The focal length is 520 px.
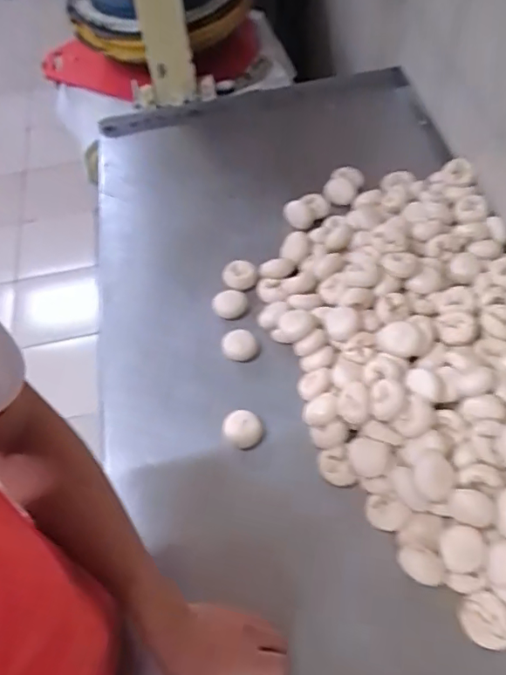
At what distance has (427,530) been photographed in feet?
1.895

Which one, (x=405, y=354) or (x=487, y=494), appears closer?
(x=487, y=494)

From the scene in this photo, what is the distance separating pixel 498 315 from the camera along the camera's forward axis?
67.5cm

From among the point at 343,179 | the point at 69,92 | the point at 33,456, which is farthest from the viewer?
the point at 69,92

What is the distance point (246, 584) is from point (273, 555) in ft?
0.141

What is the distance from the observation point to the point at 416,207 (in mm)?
807

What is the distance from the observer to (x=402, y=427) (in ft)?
2.034

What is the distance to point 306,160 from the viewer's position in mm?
1243

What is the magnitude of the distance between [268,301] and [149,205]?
0.345m

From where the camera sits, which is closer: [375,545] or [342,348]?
[375,545]

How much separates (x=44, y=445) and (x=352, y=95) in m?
0.920

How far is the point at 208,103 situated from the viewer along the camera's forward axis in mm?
1095

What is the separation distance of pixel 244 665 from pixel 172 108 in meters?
1.011

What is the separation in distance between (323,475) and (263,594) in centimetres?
14.9

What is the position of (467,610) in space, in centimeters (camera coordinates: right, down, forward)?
(22.3, 28.4, 54.5)

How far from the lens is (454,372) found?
24.89 inches

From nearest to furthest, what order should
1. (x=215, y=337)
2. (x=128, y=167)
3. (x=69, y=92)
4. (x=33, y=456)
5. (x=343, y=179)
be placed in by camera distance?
1. (x=33, y=456)
2. (x=215, y=337)
3. (x=343, y=179)
4. (x=128, y=167)
5. (x=69, y=92)

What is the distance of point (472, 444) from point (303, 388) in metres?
0.213

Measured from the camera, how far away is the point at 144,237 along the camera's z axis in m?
0.909

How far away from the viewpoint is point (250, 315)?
2.506 feet

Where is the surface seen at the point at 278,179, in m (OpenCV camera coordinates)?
(0.050, -0.307, 1.016)

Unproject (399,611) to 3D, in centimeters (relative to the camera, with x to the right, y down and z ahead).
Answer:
(15.6, 29.3, 55.9)

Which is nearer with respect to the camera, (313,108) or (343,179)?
(343,179)
